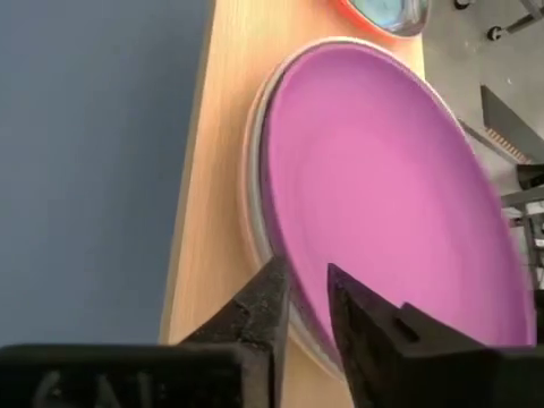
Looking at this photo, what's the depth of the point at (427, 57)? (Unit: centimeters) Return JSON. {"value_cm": 245.0}
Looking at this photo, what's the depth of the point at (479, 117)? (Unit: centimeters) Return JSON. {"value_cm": 274.3}
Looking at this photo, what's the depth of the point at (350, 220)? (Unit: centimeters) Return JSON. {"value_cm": 17.9}
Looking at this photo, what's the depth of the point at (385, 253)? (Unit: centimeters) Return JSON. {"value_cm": 18.8}
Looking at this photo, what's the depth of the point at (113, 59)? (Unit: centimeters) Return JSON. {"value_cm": 29.8}
